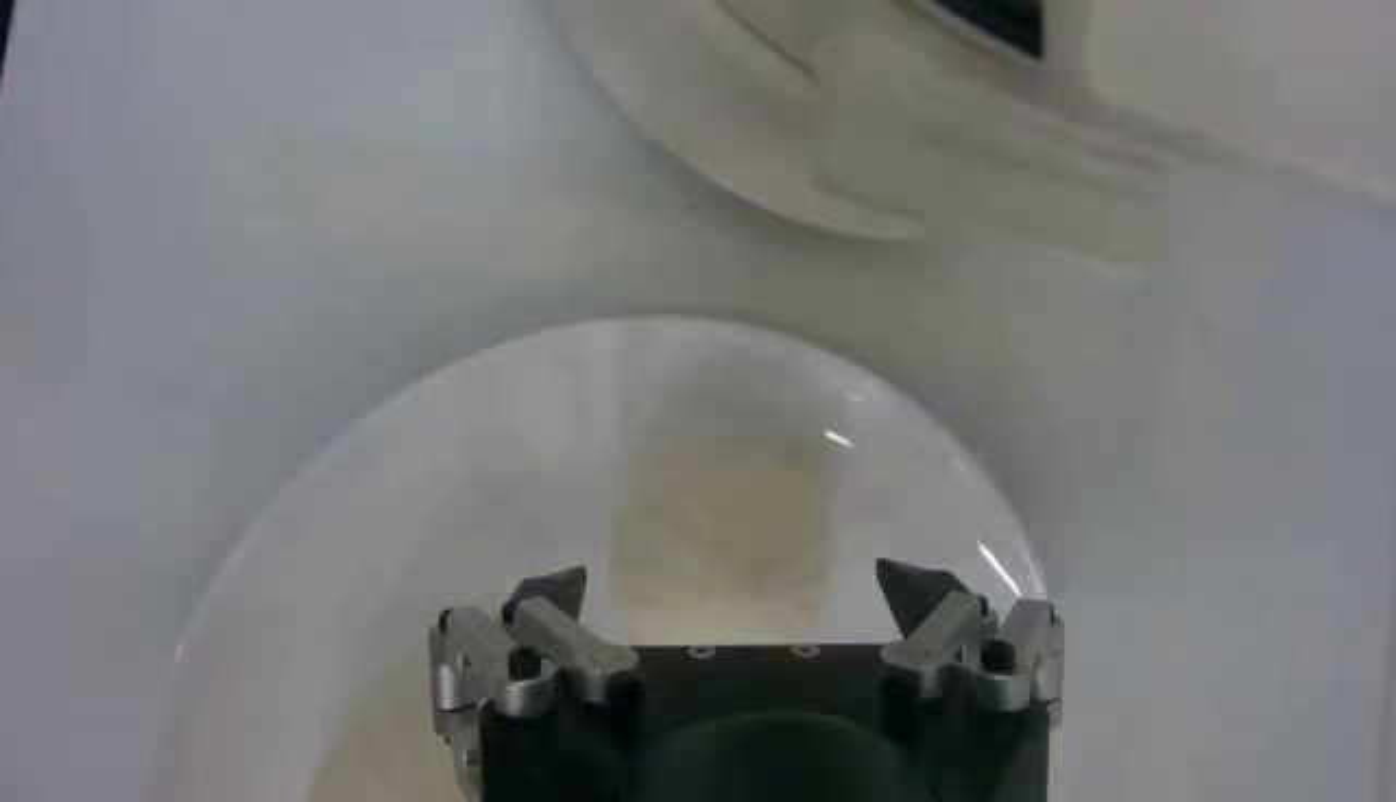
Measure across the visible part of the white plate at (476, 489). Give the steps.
Physical size ≈ 24.2 cm
Opposite edges: (193, 628), (936, 425)
Size in the image = √((936 - 193)² + (628 - 425)²) = 770 px
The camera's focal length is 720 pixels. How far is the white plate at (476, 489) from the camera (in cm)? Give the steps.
Depth = focal length × physical size / size in the image = 720 × 24.2 / 770 = 22.6 cm
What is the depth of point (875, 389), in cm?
25.1
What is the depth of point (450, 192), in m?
0.247
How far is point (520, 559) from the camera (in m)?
0.245
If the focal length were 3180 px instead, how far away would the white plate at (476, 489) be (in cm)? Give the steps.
Depth = focal length × physical size / size in the image = 3180 × 24.2 / 770 = 99.9 cm
